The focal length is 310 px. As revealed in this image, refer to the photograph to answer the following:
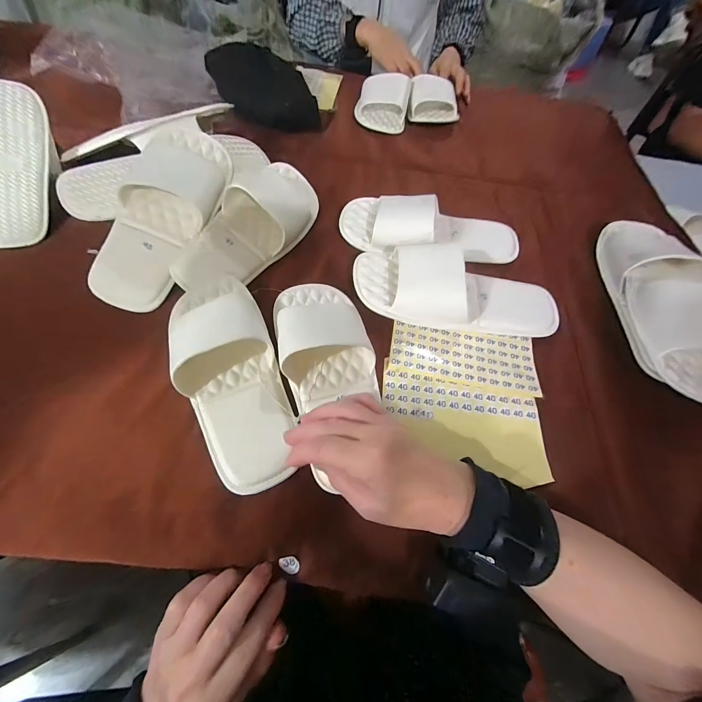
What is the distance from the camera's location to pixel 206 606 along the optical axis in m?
0.227

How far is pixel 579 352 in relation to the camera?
0.375 meters

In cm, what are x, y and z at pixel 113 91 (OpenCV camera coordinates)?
(-42.1, -46.0, 54.5)

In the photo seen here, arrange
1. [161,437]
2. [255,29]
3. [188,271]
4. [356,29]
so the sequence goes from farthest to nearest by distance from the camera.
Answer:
[255,29]
[356,29]
[188,271]
[161,437]

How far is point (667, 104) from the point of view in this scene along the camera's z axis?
47.14 inches

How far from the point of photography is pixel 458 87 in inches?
25.96

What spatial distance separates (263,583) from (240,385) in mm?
170

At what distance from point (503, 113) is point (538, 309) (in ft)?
1.820

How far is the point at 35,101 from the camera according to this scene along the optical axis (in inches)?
16.52

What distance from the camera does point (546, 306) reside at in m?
0.396

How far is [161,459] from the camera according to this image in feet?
0.925

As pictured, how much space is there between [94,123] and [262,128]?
1.023 feet

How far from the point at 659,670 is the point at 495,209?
551 millimetres

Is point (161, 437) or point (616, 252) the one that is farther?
point (616, 252)

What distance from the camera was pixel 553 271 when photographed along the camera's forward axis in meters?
0.465

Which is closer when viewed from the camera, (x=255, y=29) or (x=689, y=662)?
(x=689, y=662)

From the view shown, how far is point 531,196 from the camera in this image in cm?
53.1

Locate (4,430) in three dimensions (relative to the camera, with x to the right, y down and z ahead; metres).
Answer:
(-0.329, 0.076, 0.292)

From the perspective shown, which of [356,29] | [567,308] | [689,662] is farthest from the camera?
[356,29]

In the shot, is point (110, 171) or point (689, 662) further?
point (110, 171)

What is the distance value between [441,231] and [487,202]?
14.6 centimetres

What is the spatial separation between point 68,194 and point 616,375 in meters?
0.674

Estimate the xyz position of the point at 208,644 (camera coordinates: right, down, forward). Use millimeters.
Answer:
(-98, 201, 210)
